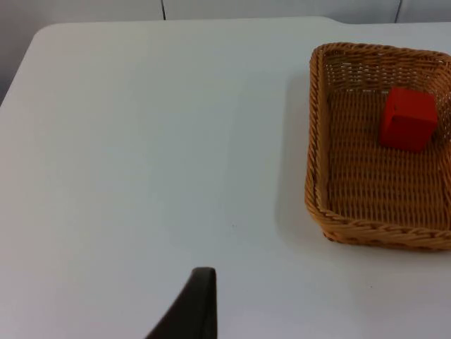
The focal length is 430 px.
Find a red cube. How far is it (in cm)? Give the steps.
Position in the image: (409, 116)
Endpoints: (403, 149), (415, 90)
Span in pixels = √((415 − 403)² + (149 − 90)²) = 60 px
Real span ≈ 6.9 cm
Depth = focal length × real span ÷ span in pixels = 430 × 6.9 ÷ 60 = 49.5 cm
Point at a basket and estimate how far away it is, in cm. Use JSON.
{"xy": [373, 194], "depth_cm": 48.4}
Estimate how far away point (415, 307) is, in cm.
41.2
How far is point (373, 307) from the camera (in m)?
0.413
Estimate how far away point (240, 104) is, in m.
0.606
